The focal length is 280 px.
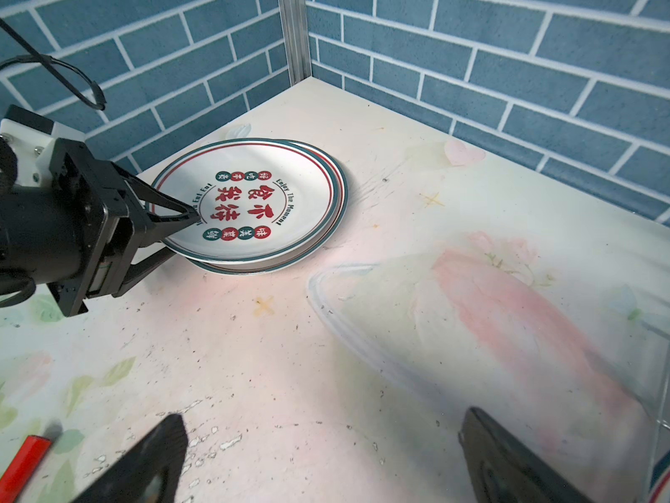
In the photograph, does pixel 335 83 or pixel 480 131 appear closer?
pixel 480 131

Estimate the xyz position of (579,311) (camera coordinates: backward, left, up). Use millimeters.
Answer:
(-255, -211, -49)

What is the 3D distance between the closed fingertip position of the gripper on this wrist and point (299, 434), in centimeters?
13.6

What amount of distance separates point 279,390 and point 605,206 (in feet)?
1.253

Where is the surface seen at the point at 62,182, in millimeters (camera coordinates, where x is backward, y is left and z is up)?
(-179, 180, 42)

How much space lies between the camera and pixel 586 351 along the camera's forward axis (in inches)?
9.27

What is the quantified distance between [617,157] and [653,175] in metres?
0.035

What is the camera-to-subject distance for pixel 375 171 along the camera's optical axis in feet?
1.225

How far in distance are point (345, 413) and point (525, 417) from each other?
130 mm

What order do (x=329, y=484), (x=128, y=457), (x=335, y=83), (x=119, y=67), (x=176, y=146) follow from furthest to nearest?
1. (x=335, y=83)
2. (x=176, y=146)
3. (x=119, y=67)
4. (x=329, y=484)
5. (x=128, y=457)

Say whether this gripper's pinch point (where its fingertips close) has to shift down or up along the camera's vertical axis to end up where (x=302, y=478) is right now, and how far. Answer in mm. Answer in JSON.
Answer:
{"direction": "down", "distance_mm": 93}

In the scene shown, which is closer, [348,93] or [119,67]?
[119,67]

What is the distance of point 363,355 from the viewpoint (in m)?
0.237

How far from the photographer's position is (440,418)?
0.686 feet

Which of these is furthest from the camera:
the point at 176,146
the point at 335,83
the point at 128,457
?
the point at 335,83

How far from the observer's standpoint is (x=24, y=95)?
0.313 metres

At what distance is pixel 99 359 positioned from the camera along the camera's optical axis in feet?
0.790

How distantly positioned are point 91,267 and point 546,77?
458 mm

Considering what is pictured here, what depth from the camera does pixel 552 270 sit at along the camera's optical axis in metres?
0.280

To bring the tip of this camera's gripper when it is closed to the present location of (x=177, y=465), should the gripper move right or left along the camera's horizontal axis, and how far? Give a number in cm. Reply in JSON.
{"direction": "left", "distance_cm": 4.3}

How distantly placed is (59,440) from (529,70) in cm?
55.8

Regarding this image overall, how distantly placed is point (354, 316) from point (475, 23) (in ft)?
1.131

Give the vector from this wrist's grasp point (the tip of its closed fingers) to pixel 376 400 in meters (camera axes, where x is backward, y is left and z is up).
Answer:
(-0.125, -0.038, -0.054)

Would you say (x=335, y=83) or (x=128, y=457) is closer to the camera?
(x=128, y=457)

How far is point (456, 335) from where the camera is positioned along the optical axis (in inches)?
9.67

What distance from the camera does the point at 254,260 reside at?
259mm

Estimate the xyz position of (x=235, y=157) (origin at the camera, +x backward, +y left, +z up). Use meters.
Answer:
(-0.365, 0.129, 0.113)
